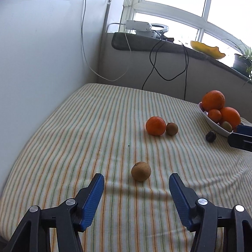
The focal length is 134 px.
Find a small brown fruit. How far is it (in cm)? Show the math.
Position in the image: (141, 171)
Opposite edges: (133, 179), (148, 164)
Size in the image = √((148 − 133)² + (179 − 164)²) = 21 px
Physical size ≈ 2.6 cm
Distance from the camera = focal length × physical size ÷ size in the image = 134 × 2.6 ÷ 21 = 16.6 cm
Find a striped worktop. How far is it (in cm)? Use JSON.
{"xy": [74, 136], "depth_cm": 20.8}
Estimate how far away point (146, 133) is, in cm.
25.3
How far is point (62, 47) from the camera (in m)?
0.211
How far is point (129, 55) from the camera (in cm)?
48.0
